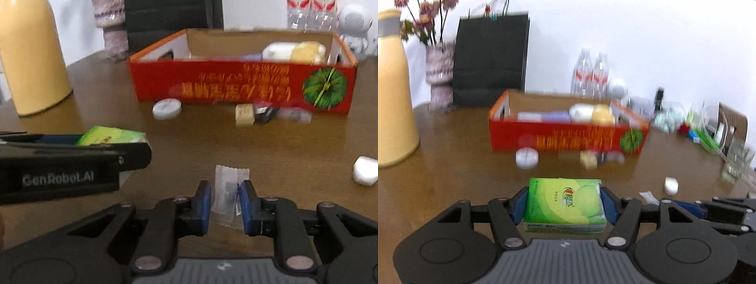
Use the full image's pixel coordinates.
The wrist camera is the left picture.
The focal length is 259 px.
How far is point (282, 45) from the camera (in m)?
0.46
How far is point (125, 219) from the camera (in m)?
0.08
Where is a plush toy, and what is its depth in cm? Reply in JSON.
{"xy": [294, 53], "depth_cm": 42.2}
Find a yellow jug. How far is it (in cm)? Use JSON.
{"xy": [31, 49], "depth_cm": 36.5}
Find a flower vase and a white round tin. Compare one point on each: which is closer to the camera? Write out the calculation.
Flower vase: at (108, 15), depth: about 65.3 cm
White round tin: at (167, 108), depth: about 35.6 cm
Comparison: 35.6 < 65.3
Answer: white round tin
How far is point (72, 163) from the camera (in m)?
0.10
